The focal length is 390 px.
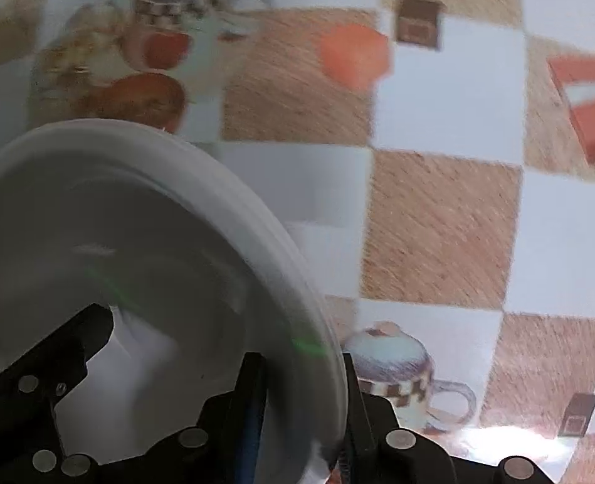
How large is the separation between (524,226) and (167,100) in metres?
0.18

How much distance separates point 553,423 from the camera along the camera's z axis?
0.560ft

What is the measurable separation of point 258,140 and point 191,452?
0.453 ft

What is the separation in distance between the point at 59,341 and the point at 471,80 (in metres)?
0.20

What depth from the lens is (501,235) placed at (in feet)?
0.54

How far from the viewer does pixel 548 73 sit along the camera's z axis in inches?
5.69

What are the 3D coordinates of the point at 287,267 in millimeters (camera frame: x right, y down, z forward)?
(-2, 6, 88)

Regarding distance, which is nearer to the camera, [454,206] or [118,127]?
[118,127]

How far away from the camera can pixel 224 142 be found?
0.18m

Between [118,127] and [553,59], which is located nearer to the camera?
[118,127]

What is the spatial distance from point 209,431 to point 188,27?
0.595 ft

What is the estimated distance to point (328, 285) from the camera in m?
0.18

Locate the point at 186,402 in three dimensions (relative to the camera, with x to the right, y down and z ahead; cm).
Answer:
(-4.4, 6.3, 13.9)

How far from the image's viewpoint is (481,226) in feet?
0.54

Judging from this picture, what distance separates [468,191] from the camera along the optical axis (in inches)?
6.36

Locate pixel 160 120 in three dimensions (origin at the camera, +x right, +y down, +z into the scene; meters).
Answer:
(-0.069, -0.062, 0.181)

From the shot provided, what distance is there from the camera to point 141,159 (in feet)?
0.29

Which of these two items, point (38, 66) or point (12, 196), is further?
point (38, 66)

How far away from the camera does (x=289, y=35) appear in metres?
0.16

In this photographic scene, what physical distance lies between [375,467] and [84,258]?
122 mm

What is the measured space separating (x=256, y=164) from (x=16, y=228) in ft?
0.36
